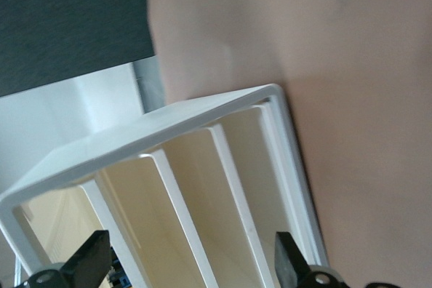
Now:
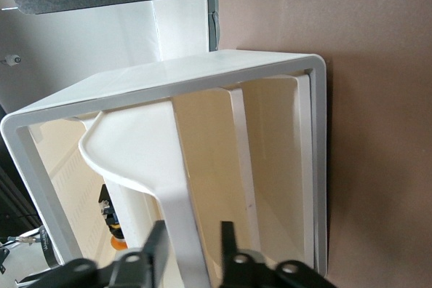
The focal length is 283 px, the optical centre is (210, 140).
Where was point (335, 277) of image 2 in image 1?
[341, 276]
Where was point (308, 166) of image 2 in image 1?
[290, 179]
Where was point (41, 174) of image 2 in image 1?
[40, 254]
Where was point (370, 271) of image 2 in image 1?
[370, 253]
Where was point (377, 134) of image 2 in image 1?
[340, 133]
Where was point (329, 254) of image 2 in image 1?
[328, 257]
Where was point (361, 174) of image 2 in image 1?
[337, 170]
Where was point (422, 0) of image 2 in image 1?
[343, 28]
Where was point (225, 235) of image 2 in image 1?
on the gripper
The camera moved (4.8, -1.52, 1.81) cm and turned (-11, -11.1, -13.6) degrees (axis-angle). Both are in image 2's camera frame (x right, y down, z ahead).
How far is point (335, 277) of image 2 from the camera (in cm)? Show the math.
Same point in image 1: (341, 276)
Lens distortion: small
Without the rotation = (341, 276) rotated by (11, 11.1, 13.6) degrees = (368, 257)
Parallax in x = 368 - 335 = 33 px
Pixels from centre = 368 - 210 = 158 px
Depth = (focal length * move right - pixels from centre * move ahead) / parallax = (283 * 4.8 - 158 * 1.81) / 33 = (1358.4 - 285.98) / 33 = 1072.42 / 33 = 32.5 cm
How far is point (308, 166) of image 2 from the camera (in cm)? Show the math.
Same point in image 1: (290, 179)
Lens distortion: small
Without the rotation = (290, 179) rotated by (11, 11.1, 13.6) degrees = (345, 151)
Parallax in x = 345 - 308 = 37 px
Pixels from centre = 345 - 210 = 135 px
Depth = (focal length * move right - pixels from centre * move ahead) / parallax = (283 * 4.8 - 135 * 1.81) / 37 = (1358.4 - 244.35) / 37 = 1114.05 / 37 = 30.1 cm
